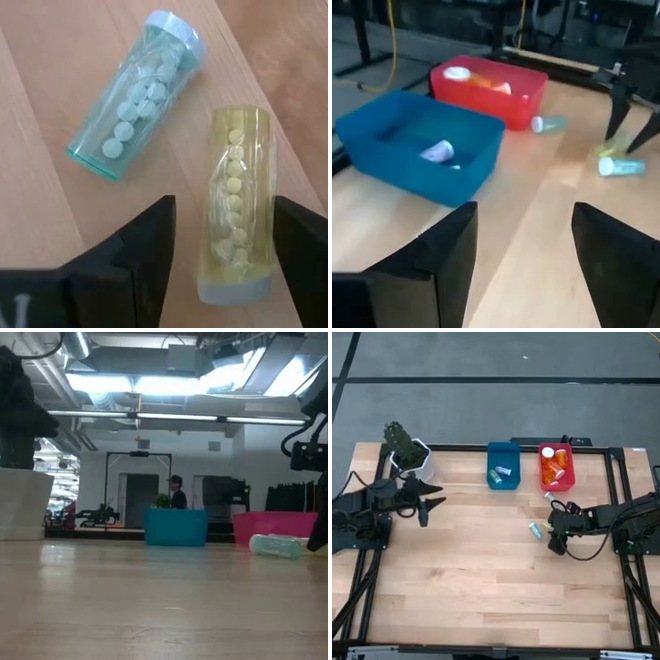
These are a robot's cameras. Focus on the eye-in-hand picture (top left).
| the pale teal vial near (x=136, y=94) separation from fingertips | 5.5 cm |
